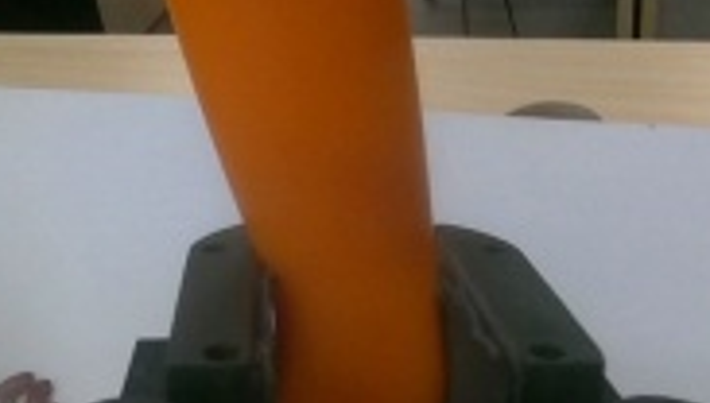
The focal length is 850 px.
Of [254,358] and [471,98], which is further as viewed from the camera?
[471,98]

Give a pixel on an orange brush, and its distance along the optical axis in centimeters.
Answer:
[304,75], 8.1 centimeters

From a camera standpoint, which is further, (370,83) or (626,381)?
(626,381)

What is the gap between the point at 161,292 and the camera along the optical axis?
0.327 meters

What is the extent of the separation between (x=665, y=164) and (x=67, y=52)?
0.398 m

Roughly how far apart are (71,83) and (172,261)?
0.784 feet

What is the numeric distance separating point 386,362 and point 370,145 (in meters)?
0.025

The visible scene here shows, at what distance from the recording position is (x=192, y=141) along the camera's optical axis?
41.0 cm

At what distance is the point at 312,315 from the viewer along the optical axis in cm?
9.0

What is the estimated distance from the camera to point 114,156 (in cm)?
41.3

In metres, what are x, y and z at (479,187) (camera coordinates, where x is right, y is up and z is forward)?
(0.048, 0.005, 0.344)

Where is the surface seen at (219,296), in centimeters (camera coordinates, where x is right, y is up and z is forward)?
(-1.4, -1.0, 8.6)

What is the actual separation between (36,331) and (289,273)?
0.263 metres

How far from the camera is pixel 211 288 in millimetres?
88

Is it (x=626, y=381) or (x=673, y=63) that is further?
(x=673, y=63)

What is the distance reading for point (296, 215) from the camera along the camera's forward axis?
8.6 centimetres

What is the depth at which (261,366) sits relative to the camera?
0.076m

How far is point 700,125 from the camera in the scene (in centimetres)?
38.1
